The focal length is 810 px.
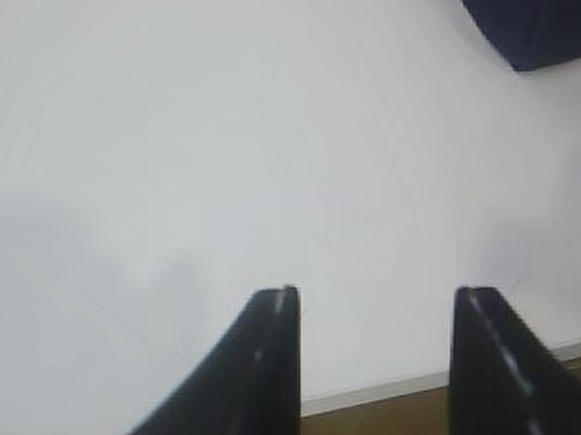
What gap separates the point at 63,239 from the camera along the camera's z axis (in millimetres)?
400

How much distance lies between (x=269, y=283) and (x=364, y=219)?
2.03 inches

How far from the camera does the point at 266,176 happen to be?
0.398 meters

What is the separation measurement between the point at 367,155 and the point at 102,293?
137 mm

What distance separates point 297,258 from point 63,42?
0.648ft

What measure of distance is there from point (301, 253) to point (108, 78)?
0.507 feet

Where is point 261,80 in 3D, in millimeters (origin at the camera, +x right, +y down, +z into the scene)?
(-16, -72, 428)

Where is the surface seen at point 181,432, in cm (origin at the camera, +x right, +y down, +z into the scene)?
(-1.0, 2.1, 8.3)

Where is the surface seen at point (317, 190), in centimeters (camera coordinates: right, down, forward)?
(1.3, -1.3, 38.9)

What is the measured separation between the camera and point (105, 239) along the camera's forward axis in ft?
1.300

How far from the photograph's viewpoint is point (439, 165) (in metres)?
0.383

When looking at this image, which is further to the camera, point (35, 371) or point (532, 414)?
point (35, 371)

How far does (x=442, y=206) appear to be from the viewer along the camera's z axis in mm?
373

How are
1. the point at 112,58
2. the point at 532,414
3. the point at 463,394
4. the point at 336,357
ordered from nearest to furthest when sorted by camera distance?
the point at 532,414, the point at 463,394, the point at 336,357, the point at 112,58

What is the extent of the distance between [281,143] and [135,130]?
7.8cm

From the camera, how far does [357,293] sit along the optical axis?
0.361 meters

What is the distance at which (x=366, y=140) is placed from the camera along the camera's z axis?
1.306 ft

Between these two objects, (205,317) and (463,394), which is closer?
(463,394)

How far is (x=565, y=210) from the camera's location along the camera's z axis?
1.184 feet

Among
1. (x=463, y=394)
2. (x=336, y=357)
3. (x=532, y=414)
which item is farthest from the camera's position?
(x=336, y=357)

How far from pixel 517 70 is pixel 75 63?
23.8 centimetres

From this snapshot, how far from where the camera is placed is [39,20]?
0.476 meters

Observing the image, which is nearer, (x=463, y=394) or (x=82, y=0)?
(x=463, y=394)
